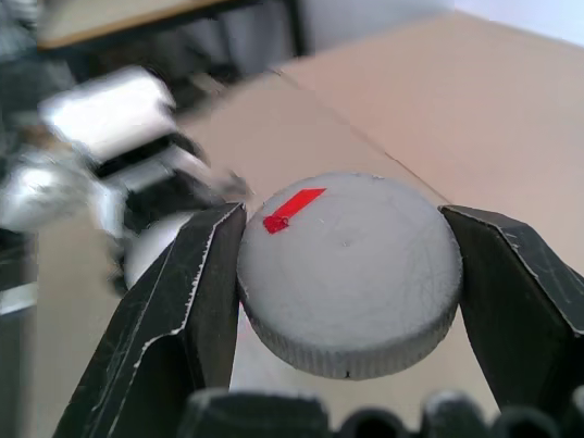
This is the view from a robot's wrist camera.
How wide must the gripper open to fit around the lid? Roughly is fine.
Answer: approximately 2 in
